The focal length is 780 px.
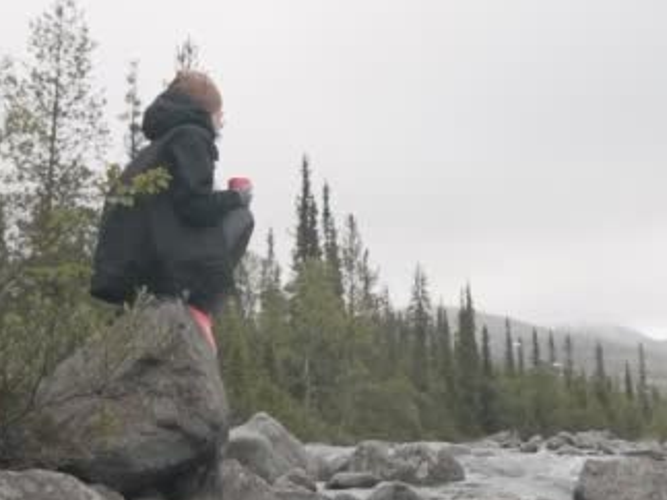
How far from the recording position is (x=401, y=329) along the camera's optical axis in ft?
240

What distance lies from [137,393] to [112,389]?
0.55 ft

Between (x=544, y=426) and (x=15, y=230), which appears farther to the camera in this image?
(x=544, y=426)

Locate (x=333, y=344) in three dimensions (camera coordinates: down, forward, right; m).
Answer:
(5.06, 41.49, 0.01)

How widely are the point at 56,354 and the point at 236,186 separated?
64.9 inches

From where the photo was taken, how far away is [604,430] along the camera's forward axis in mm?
62784

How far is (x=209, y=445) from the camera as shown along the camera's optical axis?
5.37 metres

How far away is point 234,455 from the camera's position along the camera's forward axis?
969 centimetres

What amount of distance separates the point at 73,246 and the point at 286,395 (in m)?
28.9

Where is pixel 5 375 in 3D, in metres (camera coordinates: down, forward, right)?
(0.73, 4.58, -1.92)

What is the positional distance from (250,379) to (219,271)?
26.0m

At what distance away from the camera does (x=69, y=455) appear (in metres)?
4.71

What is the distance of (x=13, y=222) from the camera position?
5.23m

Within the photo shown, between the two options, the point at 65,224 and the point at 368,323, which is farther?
the point at 368,323

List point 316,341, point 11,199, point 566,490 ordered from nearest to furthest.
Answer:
point 11,199
point 566,490
point 316,341

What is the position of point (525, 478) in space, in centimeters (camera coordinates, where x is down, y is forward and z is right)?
(409, 1367, 344)

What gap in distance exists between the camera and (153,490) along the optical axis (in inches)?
212

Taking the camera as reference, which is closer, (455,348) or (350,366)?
(350,366)

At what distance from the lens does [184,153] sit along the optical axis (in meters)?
5.16

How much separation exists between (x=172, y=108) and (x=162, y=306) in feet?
4.47

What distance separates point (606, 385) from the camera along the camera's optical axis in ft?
248

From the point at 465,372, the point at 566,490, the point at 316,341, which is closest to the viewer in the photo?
the point at 566,490

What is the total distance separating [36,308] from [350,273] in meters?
57.8
